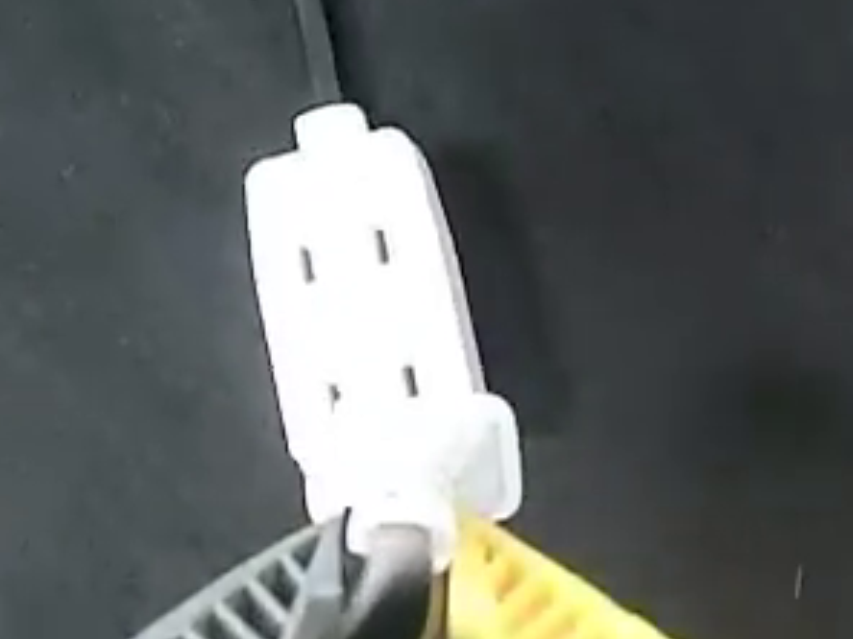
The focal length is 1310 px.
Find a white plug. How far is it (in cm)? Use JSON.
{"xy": [399, 438], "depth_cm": 14.5}
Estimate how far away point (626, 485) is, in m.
0.217
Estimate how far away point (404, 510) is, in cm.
13.5
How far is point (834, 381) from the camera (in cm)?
21.4
